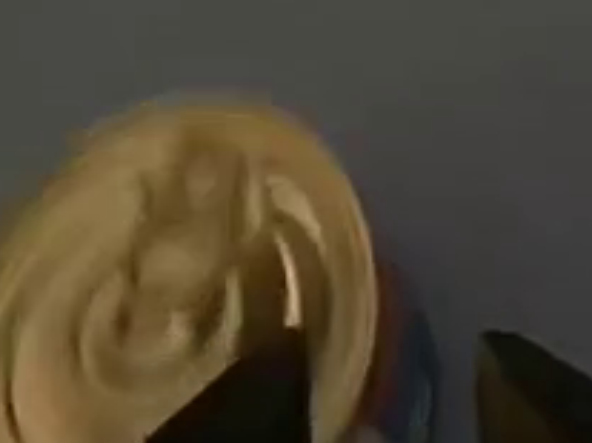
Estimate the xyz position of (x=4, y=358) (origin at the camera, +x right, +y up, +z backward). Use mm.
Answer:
(-47, -22, -152)

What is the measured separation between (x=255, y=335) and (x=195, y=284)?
0.047 ft

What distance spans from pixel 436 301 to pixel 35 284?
0.246ft

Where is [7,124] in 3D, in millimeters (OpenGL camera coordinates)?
(-80, 27, -259)

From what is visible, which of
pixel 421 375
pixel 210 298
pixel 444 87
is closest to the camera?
pixel 210 298

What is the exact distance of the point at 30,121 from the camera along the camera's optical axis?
0.839 ft

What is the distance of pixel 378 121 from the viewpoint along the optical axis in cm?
20.6

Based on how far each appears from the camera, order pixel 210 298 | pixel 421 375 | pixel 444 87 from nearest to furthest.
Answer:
pixel 210 298 → pixel 421 375 → pixel 444 87

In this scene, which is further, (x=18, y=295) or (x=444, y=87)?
(x=444, y=87)

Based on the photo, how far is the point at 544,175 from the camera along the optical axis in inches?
7.21

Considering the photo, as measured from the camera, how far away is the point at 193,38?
24.4 cm

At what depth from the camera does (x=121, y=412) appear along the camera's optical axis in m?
0.140

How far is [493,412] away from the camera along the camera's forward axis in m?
0.096

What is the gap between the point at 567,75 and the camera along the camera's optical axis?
0.628 ft

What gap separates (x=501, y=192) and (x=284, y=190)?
59 millimetres

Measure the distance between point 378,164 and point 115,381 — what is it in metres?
0.082

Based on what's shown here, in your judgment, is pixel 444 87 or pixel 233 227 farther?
pixel 444 87

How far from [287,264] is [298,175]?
0.049 feet

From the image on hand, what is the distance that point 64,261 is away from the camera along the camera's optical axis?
0.514 feet

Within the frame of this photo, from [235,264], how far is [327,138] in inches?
2.86

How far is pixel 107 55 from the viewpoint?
25.5 cm

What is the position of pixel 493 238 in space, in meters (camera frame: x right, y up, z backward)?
(0.039, -0.003, -0.182)
